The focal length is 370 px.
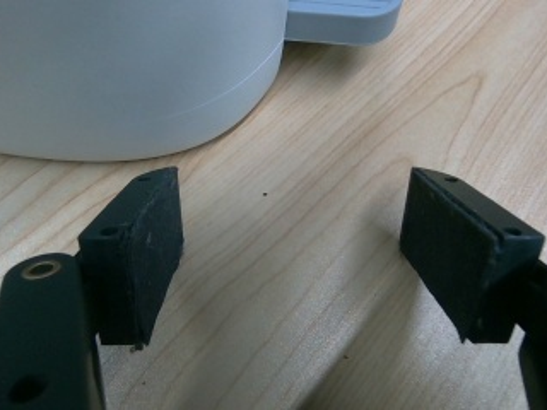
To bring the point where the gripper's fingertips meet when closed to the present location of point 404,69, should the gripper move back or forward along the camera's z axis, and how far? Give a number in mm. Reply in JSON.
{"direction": "forward", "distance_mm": 29}

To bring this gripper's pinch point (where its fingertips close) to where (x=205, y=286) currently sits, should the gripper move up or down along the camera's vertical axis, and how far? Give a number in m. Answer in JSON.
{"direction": "down", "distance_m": 0.026}

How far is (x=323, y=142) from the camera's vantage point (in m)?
0.122

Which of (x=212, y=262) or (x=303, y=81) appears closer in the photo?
(x=212, y=262)

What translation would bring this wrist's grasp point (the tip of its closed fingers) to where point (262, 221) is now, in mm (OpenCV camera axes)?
(-7, 9, 1)

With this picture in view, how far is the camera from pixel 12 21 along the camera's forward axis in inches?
2.79

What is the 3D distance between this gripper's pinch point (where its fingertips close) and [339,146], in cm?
2.7

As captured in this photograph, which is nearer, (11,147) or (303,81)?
(11,147)

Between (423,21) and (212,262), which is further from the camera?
(423,21)

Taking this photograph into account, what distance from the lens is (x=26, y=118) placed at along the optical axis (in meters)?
0.095

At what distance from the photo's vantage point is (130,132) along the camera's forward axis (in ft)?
0.329

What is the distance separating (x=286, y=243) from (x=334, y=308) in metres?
0.022

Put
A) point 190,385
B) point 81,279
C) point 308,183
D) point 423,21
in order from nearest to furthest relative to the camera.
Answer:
point 81,279 → point 190,385 → point 308,183 → point 423,21

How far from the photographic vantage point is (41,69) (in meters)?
0.081

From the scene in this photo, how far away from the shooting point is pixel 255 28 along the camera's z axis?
0.306 ft

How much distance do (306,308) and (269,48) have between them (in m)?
0.072

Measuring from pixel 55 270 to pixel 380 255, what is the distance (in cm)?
8.0

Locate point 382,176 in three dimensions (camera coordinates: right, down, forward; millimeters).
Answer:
(34, -9, 116)

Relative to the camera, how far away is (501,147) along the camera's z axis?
4.82 inches

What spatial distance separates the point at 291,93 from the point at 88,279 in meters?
0.092

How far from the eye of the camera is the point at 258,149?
0.120 m

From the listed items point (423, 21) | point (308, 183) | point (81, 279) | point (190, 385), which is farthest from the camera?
point (423, 21)

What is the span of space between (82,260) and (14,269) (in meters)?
0.012

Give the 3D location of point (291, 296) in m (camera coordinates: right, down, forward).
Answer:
(0.005, 0.024, 0.099)

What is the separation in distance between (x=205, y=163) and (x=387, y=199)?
5.7cm

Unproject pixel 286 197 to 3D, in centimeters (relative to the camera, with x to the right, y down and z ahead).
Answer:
(0.4, -0.2, 11.2)

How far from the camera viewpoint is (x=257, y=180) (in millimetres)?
115
